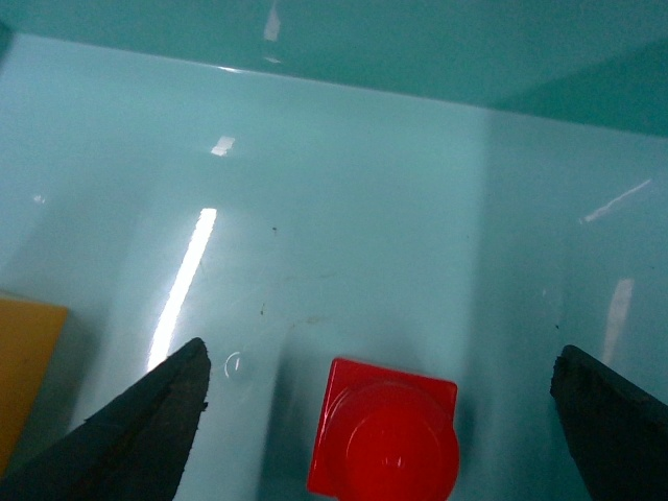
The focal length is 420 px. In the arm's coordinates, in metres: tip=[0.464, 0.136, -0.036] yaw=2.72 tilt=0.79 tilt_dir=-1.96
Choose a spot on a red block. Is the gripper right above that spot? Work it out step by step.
Red block: at (385, 444)
Where the gripper would land: (376, 355)
Gap right in the image ≈ 0.000 m
Gap up in the image ≈ -0.017 m
Image right, in the arm's axes = (cos(yaw), sin(yaw)) = (cos(2.72), sin(2.72)) = (-0.912, 0.409)
Image up, in the arm's axes = (-sin(yaw), cos(yaw)) = (-0.409, -0.912)
Move = gap right × image right + gap up × image up = 0.000 × (-0.912, 0.409) + (-0.017) × (-0.409, -0.912) = (0.007, 0.016) m
Goal = tip + move = (0.464, 0.136) + (0.007, 0.016) = (0.471, 0.152) m
Distance to move = √(0.007² + 0.016²) = 0.017 m
Lined up (within 0.02 m)? 0.017 < 0.02, so yes
